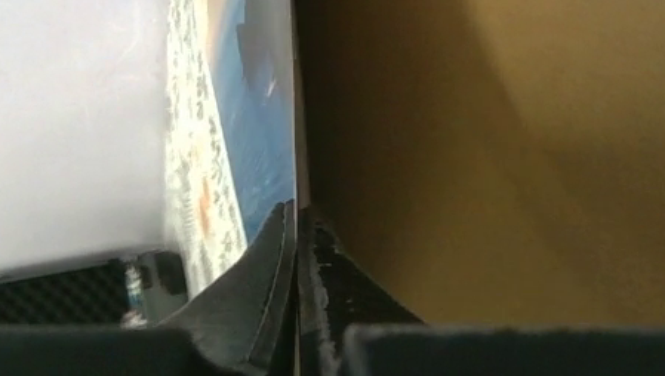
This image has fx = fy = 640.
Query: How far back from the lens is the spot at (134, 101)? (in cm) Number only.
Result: 68.0
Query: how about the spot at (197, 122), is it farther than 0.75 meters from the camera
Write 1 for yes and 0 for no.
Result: 0
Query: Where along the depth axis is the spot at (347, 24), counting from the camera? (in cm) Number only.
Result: 21.6
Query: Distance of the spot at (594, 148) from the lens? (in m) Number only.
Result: 0.122
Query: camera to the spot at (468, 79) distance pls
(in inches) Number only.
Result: 6.1
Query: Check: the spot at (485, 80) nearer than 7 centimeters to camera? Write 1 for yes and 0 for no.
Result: 0
